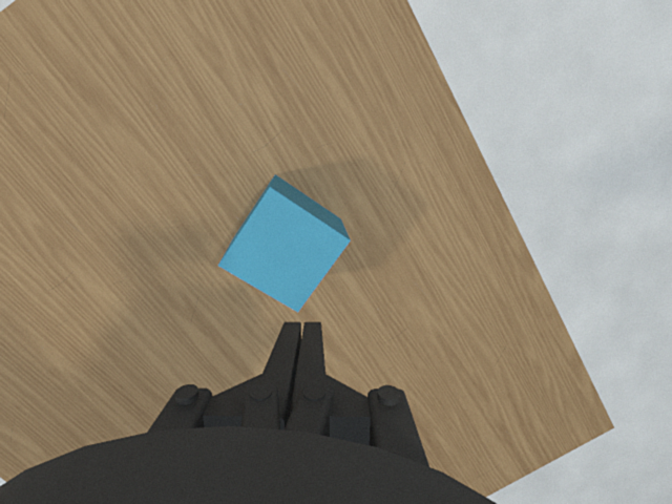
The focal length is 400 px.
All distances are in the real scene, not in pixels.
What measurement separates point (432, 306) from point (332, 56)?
0.177 metres

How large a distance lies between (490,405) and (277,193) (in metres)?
0.246

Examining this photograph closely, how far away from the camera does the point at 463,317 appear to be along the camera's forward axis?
0.291 m

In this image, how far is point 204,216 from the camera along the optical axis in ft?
0.822

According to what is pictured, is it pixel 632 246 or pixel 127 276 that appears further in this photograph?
pixel 632 246

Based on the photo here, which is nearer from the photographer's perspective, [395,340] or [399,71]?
[399,71]

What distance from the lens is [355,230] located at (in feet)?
0.861

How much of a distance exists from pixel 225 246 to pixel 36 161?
0.384 feet

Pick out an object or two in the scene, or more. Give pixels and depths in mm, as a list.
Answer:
- block (286, 245): 209 mm

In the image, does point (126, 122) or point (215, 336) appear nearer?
point (126, 122)

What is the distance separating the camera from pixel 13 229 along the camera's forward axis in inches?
9.54

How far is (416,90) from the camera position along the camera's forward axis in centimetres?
23.9

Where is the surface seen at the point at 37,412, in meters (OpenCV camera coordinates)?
(-0.213, 0.114, 0.283)

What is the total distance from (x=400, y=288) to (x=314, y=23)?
17.3cm

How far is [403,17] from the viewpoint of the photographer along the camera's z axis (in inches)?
8.89

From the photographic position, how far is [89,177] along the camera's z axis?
0.237 meters

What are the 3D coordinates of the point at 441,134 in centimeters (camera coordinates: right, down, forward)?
(6.6, -7.3, 24.8)

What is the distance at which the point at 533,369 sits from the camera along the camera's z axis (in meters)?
0.311
